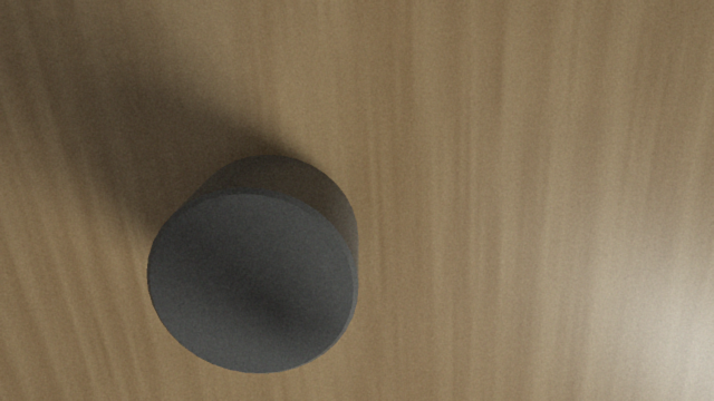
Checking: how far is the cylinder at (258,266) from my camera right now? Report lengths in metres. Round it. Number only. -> 0.11
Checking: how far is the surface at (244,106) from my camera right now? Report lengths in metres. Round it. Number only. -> 0.13
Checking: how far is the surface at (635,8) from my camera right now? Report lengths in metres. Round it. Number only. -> 0.12
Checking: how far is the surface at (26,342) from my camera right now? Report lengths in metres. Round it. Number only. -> 0.15
